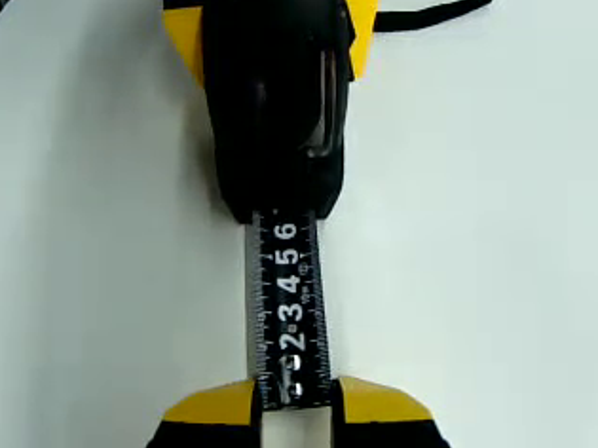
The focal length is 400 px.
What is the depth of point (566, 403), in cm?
11.7
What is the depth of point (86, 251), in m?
0.147
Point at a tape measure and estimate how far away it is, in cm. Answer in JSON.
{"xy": [291, 369], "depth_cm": 11.0}
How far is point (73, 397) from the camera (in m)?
0.117
